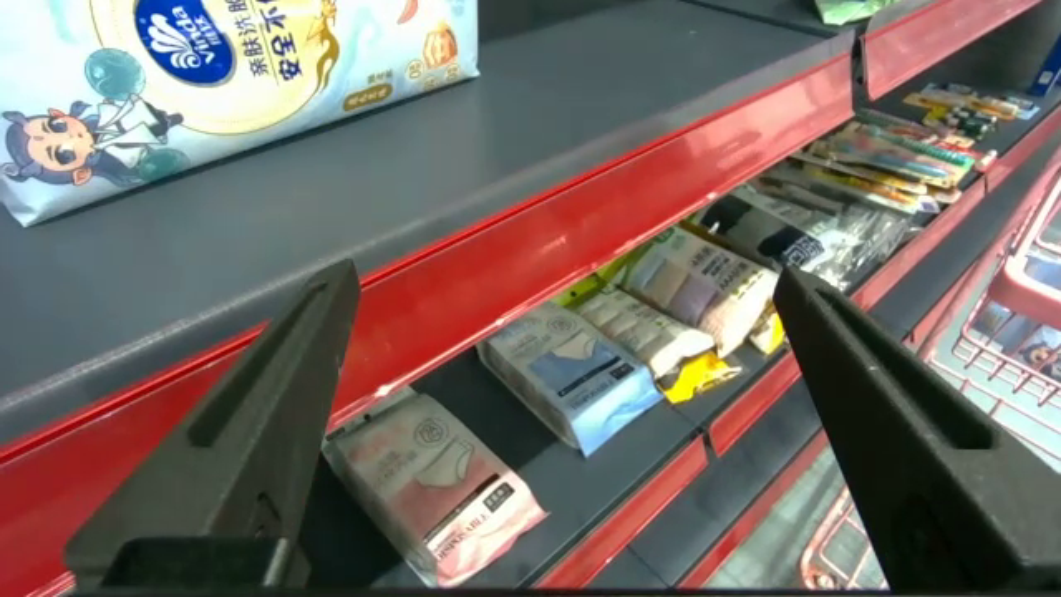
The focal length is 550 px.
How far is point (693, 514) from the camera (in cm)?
93.5
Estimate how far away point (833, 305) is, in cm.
11.5
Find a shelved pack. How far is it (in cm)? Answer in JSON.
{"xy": [443, 498], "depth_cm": 51.2}
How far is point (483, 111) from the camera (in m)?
0.25
